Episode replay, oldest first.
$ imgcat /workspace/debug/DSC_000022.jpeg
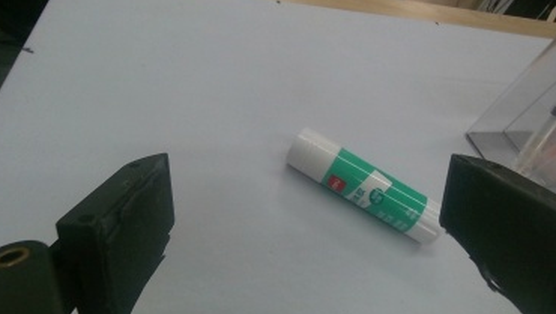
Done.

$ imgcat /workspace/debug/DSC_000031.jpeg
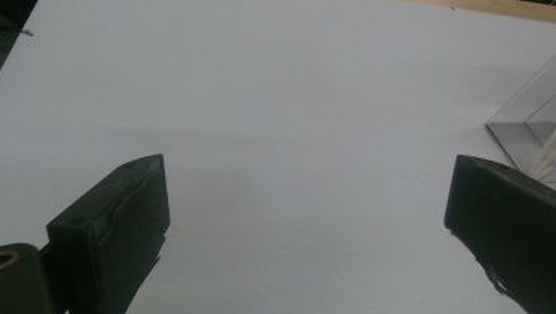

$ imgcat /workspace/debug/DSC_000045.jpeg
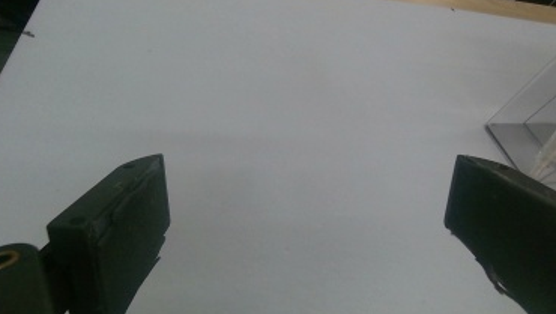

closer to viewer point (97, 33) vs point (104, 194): Point (104, 194)
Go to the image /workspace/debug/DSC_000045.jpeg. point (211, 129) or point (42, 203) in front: Point (42, 203)
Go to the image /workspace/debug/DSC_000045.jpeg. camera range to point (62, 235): 61 mm
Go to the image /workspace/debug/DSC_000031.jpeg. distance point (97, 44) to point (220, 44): 86 mm
